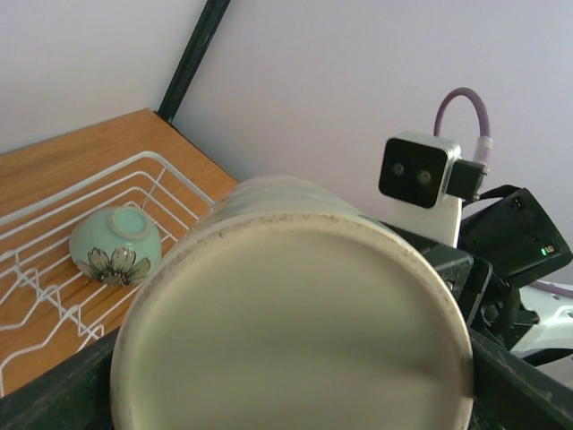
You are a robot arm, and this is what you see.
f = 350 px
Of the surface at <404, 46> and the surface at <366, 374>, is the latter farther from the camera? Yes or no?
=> no
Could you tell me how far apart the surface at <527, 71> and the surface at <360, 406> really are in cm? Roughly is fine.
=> 67
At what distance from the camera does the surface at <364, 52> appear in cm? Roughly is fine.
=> 64
